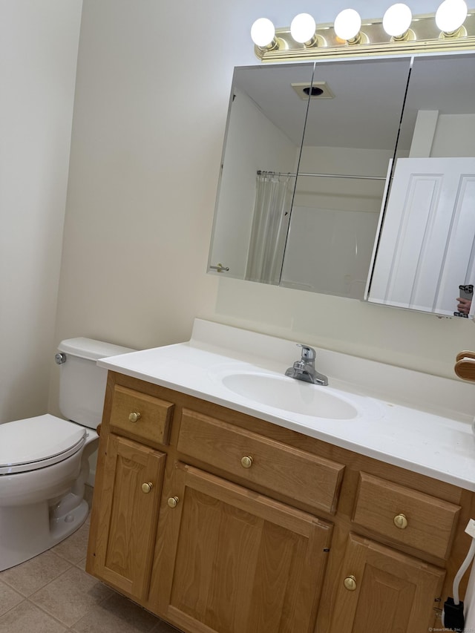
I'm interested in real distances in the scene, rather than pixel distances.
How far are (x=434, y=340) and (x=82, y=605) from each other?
1.47 m

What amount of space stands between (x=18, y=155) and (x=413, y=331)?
1.73m

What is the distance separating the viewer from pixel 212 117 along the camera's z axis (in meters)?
1.71

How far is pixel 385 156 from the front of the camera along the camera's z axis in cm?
138

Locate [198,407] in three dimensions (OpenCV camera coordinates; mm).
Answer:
(-108, 253, 1198)

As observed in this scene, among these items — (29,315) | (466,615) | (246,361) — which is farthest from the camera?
(29,315)

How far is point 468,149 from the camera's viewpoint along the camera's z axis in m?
1.28

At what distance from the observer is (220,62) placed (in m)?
1.68

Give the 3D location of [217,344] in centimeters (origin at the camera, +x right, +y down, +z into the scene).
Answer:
(-8, 11, 172)

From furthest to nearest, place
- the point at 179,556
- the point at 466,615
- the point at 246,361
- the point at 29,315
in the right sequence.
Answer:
the point at 29,315, the point at 246,361, the point at 179,556, the point at 466,615

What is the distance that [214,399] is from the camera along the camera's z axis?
1.15 meters

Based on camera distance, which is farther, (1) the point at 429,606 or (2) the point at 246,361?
(2) the point at 246,361

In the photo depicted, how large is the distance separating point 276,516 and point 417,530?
332mm

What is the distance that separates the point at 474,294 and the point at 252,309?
2.53 ft

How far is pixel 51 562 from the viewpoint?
64.2 inches

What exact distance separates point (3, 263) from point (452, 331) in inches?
70.8

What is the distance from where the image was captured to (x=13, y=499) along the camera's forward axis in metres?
1.48

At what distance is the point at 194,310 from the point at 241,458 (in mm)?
806

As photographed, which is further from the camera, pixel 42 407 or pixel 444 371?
pixel 42 407

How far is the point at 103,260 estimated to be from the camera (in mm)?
1995

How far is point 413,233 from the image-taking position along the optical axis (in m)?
1.36

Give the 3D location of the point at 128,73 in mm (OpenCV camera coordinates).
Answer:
(-475, -1056, 1873)

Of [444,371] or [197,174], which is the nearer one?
[444,371]
